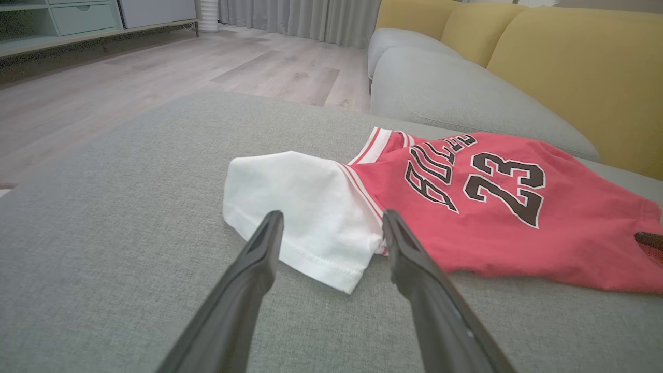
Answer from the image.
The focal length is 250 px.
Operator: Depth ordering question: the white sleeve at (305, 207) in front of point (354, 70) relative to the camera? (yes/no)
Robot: Yes
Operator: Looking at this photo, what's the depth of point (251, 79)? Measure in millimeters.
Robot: 1678
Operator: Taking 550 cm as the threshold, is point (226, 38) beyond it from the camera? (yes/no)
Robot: No
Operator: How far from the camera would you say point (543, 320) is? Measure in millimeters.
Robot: 178
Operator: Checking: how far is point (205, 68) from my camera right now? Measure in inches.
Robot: 67.2
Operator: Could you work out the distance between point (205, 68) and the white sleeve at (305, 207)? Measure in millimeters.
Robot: 1948
